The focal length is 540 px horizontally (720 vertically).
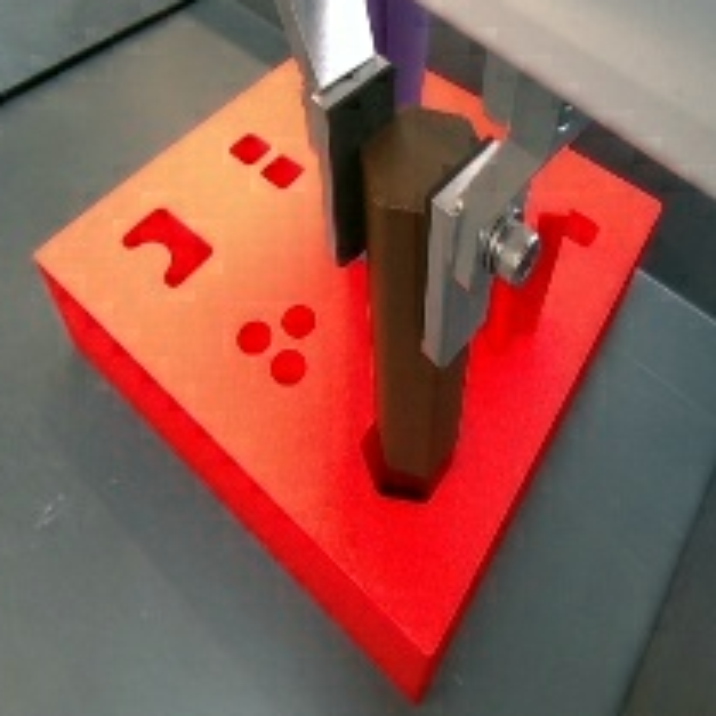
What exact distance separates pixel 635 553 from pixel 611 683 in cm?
4.9

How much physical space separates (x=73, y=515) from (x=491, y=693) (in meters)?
0.19

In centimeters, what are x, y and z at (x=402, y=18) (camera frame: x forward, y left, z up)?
(21.4, -1.8, 10.1)

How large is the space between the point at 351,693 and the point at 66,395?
183 millimetres

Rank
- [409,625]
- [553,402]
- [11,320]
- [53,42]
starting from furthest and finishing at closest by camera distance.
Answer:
[53,42], [11,320], [553,402], [409,625]

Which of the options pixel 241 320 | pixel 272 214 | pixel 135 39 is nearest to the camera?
pixel 241 320

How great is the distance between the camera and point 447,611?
6.80 inches

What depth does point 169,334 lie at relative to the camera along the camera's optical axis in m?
0.23

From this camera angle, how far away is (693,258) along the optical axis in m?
0.30

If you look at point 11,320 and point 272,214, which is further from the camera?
point 11,320

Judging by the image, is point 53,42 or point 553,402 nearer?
point 553,402

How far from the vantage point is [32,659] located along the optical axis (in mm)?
213

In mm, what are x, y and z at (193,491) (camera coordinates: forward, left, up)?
(250, 77, -47)

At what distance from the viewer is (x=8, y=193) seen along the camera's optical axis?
1.172ft

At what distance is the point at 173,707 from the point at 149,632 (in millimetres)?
26

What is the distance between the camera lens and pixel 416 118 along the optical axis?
14.4cm

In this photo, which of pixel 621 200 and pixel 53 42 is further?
pixel 53 42

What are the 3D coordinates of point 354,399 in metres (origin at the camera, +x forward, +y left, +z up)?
(0.216, 0.001, -0.013)

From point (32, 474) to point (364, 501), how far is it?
168 mm

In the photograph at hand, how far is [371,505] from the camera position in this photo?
192 millimetres

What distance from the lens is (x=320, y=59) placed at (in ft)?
0.43

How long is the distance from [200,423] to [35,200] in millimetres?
227

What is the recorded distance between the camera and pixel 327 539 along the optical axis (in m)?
0.19
